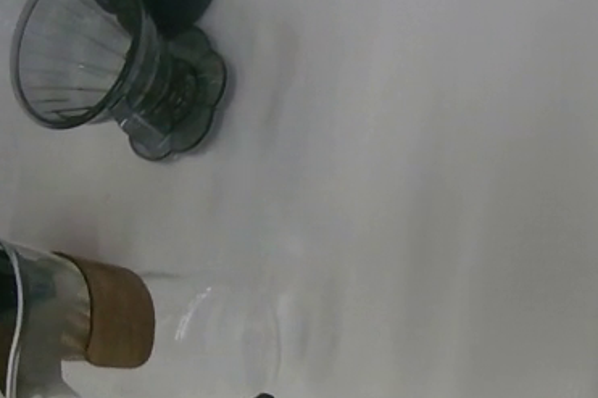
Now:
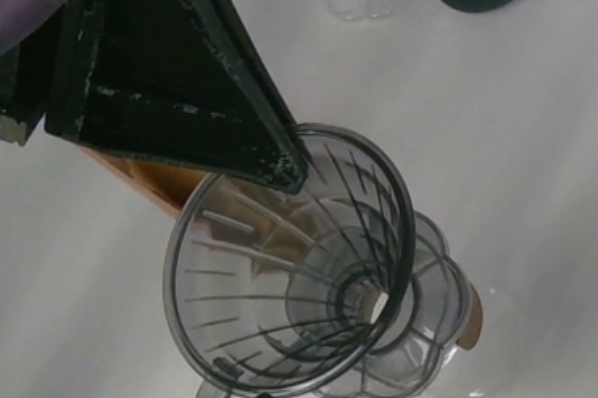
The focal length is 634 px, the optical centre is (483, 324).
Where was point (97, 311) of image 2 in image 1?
out of view
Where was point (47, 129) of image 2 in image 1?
out of view
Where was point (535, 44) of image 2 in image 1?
[241, 35]
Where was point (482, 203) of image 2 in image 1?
[244, 213]
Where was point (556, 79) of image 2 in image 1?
[271, 61]
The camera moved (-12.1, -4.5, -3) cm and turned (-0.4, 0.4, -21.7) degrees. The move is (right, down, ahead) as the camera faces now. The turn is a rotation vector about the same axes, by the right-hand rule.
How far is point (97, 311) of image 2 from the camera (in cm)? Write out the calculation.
Match in image 1: out of view, so can't triangulate
Estimated depth: about 52.1 cm
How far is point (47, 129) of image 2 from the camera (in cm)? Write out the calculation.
Match in image 1: out of view, so can't triangulate
Estimated depth: about 20.6 cm
